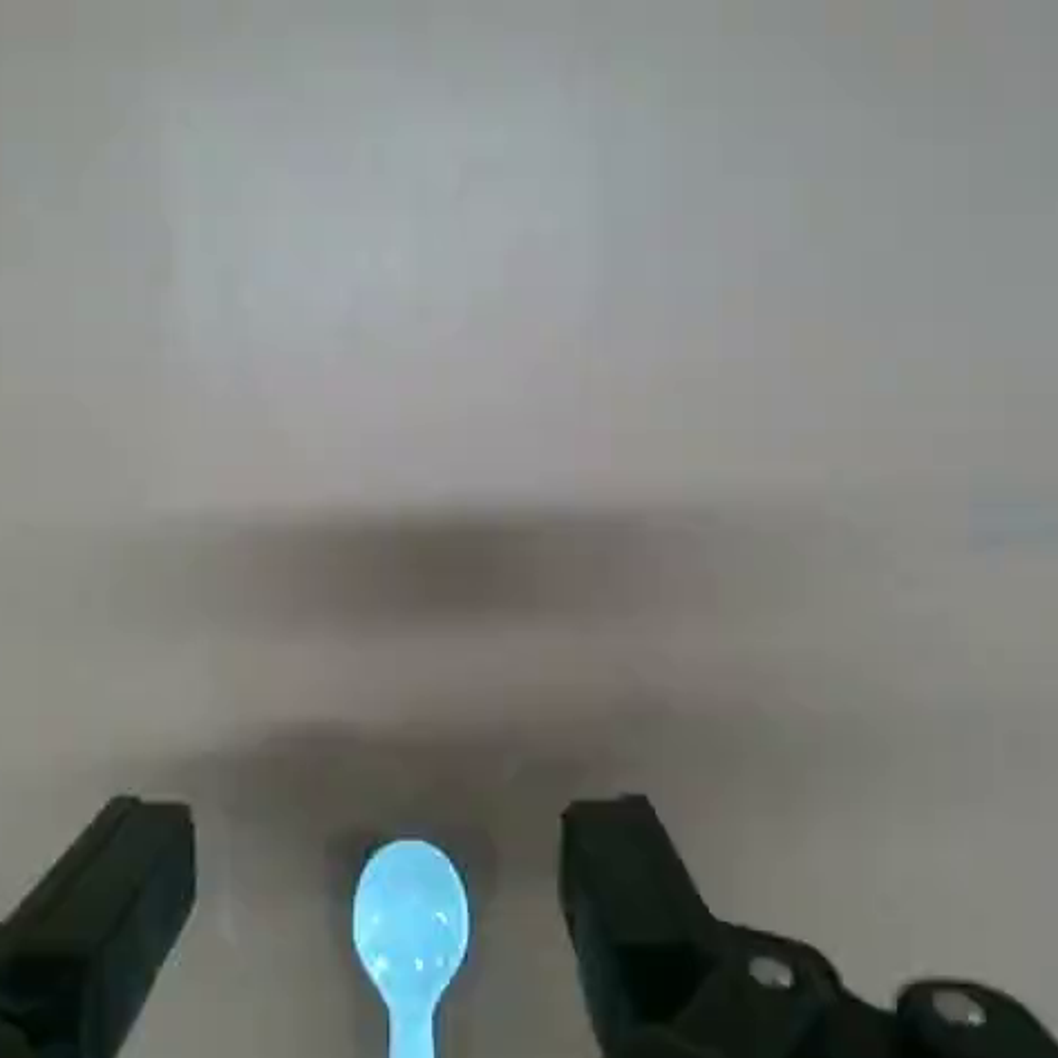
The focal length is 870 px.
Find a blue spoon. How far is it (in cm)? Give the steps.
Position in the image: (412, 918)
Opposite edges: (356, 956), (466, 956)
Size in the image = 466 - 356 = 110 px
Actual size ≈ 3.1 cm
Depth = focal length · actual size / size in the image = 870 · 3.1 / 110 = 24.5 cm
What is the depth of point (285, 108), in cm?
21.2
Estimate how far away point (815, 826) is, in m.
0.25
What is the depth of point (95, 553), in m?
0.23
